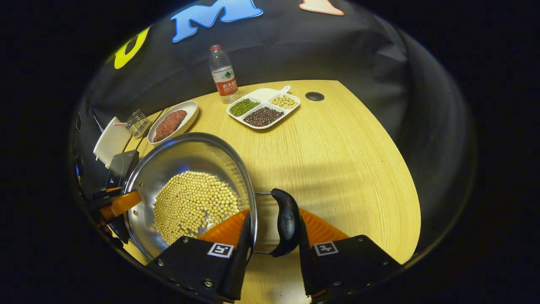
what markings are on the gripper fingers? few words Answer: Black-and-white square tags
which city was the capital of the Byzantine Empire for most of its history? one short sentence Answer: It was Constantinople.
Let me know the depth of pixel [161, 200]. No need to be exact. Spell it out. Answer: Seven inches.
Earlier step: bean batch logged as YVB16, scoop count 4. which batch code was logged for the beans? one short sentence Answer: The bean batch was logged as YVB16.
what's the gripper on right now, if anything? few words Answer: The pot's handle
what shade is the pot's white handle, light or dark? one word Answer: Dark
Need depth of the pot at [190, 153] from the camera. No need to be exact. Spell it out. Answer: Eight inches.
